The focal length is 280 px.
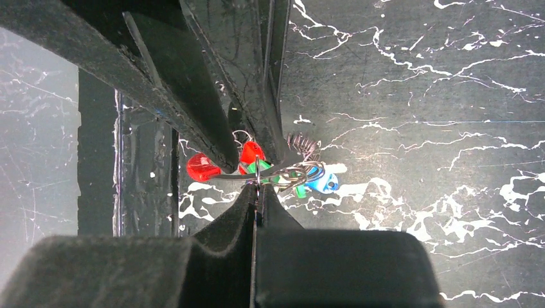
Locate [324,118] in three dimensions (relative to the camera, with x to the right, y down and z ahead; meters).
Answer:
(0.050, -0.037, 0.271)

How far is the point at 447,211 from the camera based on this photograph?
0.825 feet

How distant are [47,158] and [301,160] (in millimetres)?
302

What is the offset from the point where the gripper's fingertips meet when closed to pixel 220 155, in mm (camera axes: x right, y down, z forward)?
(-15, -18, -29)

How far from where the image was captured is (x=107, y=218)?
313 millimetres

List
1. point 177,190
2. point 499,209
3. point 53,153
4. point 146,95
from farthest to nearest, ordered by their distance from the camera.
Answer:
point 53,153
point 177,190
point 499,209
point 146,95

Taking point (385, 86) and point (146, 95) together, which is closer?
point (146, 95)

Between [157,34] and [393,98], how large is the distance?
22.9 cm

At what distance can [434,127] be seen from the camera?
9.99 inches

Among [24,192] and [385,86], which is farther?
[24,192]

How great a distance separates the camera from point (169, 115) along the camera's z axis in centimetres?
10.0

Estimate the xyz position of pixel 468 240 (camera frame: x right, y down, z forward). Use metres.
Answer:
(0.176, 0.076, 0.248)

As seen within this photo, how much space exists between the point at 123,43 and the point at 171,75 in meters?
0.019

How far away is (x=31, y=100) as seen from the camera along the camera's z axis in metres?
0.334

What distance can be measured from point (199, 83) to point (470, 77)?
0.252 metres

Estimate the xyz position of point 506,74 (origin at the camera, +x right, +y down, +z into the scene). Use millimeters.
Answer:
(206, -73, 243)

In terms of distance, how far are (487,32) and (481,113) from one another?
7.3 centimetres

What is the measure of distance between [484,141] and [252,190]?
23.1cm

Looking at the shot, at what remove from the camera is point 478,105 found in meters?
0.247

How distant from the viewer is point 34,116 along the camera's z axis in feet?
1.094

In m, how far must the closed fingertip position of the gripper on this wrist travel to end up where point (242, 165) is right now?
0.127

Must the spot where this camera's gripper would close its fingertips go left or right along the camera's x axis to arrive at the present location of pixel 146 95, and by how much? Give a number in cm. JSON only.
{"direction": "left", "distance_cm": 3.4}

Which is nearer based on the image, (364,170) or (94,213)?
(364,170)

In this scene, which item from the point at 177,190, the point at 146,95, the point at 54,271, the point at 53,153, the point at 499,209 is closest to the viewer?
the point at 54,271

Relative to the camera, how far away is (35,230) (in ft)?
1.090

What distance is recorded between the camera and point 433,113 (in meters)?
0.254

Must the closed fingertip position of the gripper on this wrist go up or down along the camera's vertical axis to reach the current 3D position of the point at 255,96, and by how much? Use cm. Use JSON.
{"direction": "up", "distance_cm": 3.8}
